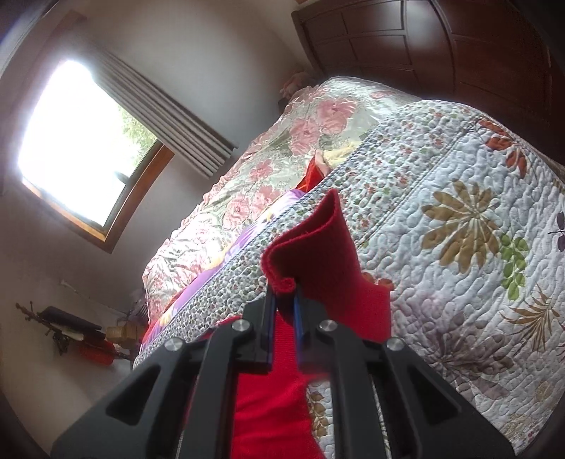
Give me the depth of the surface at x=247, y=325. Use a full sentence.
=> The range from the camera to the surface at x=247, y=325 is 7.5 centimeters.
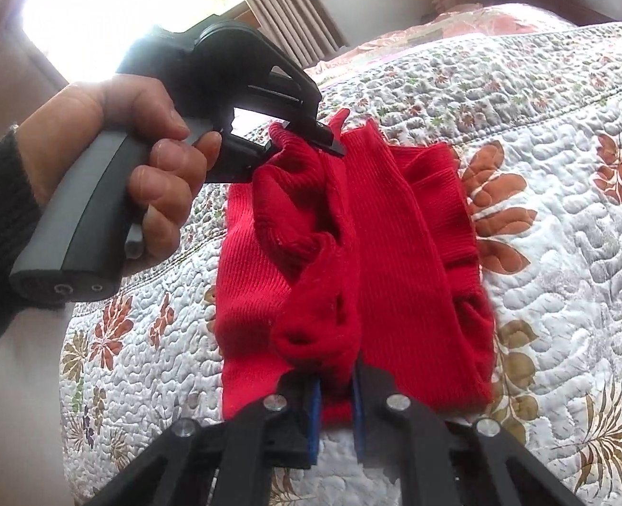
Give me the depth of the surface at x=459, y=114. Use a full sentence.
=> The range from the camera to the surface at x=459, y=114 is 25.8 centimeters.
